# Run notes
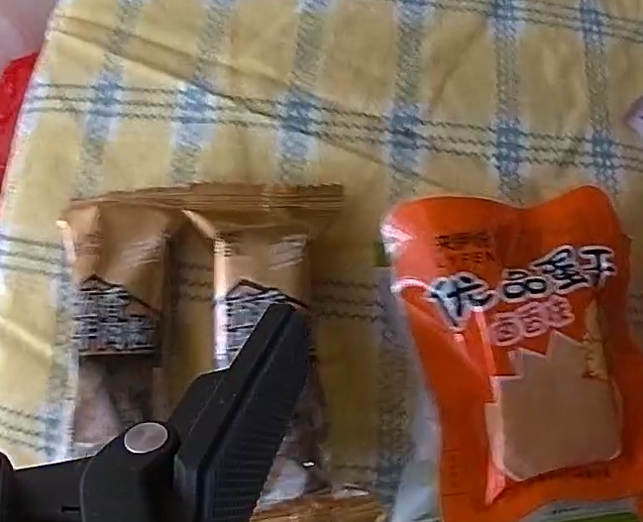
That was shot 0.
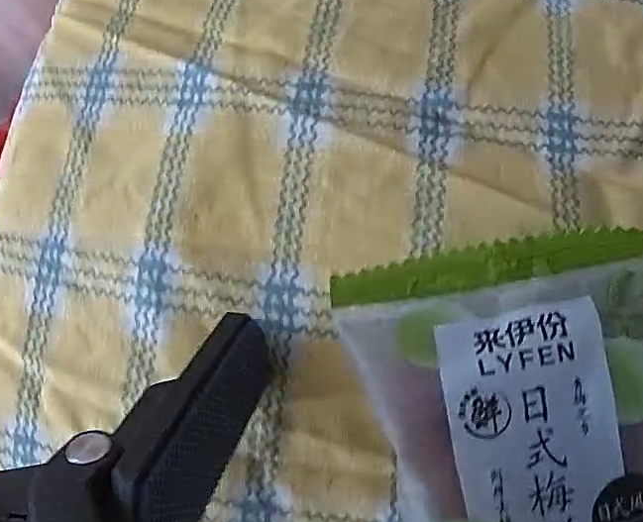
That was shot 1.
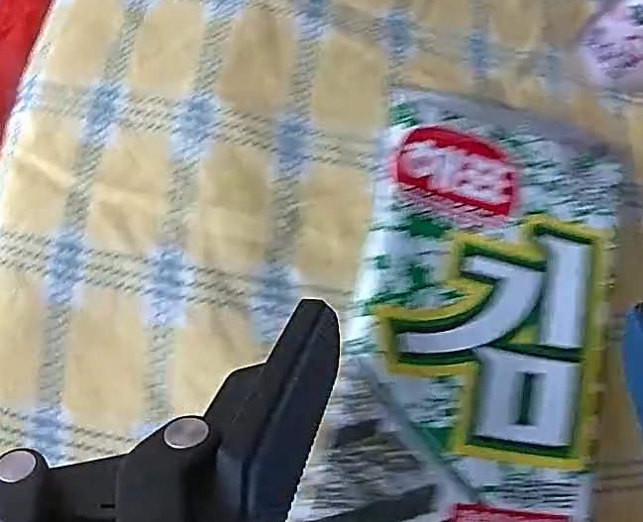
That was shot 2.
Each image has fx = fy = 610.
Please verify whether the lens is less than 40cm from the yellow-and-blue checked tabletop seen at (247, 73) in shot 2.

yes

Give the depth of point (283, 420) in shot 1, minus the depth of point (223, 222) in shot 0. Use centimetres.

-2.3

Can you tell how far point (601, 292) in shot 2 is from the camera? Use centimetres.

16.1

